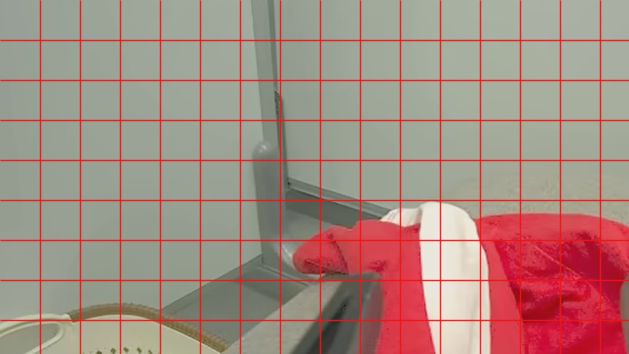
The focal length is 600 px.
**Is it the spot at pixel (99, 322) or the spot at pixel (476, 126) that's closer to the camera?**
I'd say the spot at pixel (99, 322).

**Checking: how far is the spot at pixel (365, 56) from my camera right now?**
994mm or so.

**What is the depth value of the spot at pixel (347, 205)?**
I'd say 1102mm.

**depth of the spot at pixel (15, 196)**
Looks like 637mm.

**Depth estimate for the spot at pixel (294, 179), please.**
Roughly 1173mm.

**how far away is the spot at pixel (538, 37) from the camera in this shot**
804mm or so.

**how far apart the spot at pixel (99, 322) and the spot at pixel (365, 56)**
Just about 551mm.

